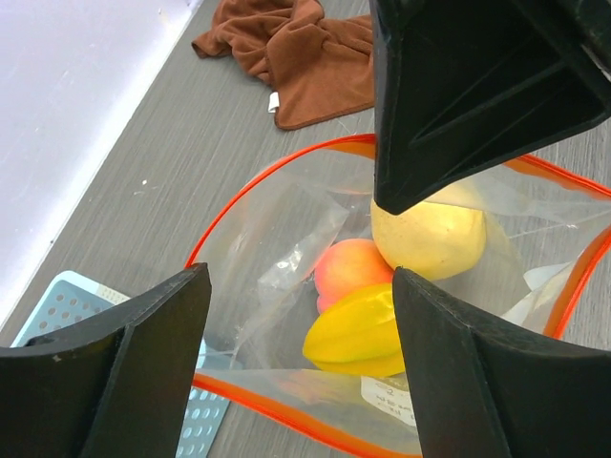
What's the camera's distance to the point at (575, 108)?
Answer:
10.2 cm
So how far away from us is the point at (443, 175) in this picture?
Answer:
13.6 cm
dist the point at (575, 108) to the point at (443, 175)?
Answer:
4.4 cm
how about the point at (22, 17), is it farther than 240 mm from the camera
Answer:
yes
